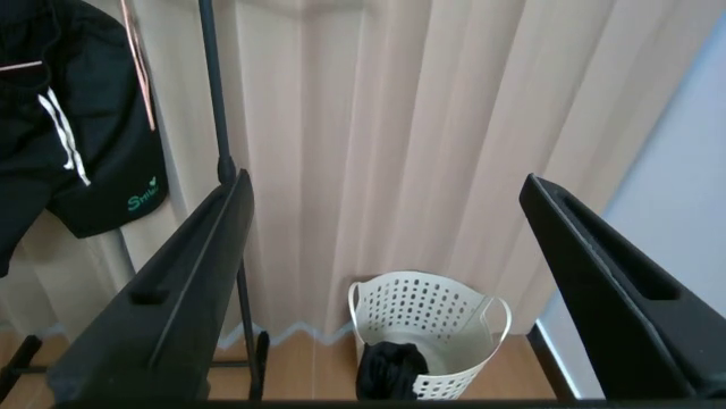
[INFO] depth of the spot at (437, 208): 1.05 m.
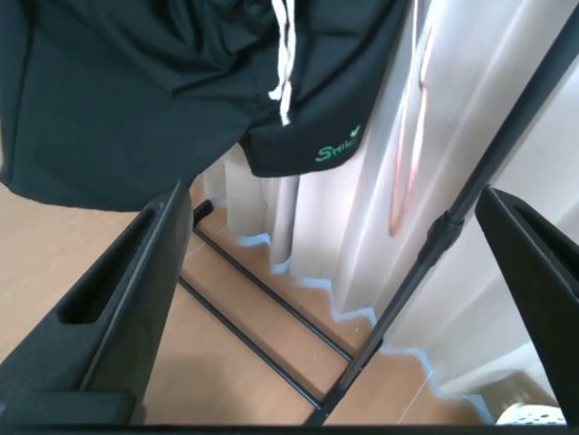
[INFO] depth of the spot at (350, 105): 0.60 m.
